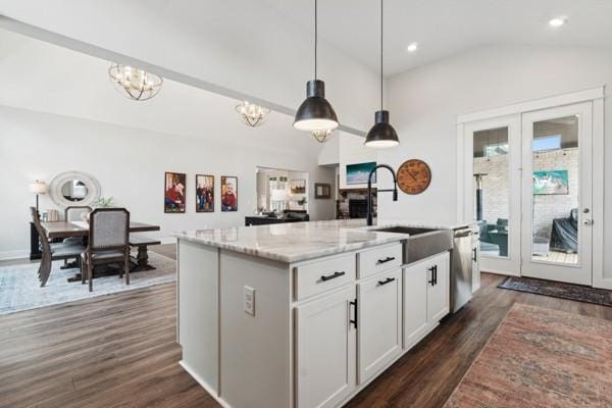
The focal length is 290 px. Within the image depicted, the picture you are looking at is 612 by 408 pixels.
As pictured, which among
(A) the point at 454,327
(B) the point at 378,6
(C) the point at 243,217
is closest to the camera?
(A) the point at 454,327

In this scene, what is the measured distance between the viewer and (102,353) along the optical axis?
85.7 inches

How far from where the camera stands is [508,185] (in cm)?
437

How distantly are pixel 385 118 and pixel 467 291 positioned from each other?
6.58 ft

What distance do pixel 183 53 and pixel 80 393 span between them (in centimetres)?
273

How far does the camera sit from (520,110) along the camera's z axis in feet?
13.9

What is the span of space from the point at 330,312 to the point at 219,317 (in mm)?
648

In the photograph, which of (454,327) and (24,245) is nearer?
(454,327)

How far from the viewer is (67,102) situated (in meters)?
6.11

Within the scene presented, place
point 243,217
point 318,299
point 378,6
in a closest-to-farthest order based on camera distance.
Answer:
point 318,299, point 378,6, point 243,217

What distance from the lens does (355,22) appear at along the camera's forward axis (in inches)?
151

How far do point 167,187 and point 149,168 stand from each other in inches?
25.4

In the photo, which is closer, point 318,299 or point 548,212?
point 318,299

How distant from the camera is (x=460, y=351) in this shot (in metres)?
2.20

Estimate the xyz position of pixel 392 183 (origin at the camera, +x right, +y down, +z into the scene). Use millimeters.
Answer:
(1691, -410, 5664)

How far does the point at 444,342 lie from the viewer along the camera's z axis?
2.34 m

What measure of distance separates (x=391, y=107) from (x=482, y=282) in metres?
3.45

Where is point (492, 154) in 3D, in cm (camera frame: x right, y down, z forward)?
(293, -78, 454)

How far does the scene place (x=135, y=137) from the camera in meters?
7.25

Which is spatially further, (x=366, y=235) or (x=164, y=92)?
(x=164, y=92)

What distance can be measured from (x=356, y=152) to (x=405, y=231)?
7082 millimetres

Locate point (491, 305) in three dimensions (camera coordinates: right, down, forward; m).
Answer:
(2.04, 1.12, 3.17)

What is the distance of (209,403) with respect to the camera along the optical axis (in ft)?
5.36
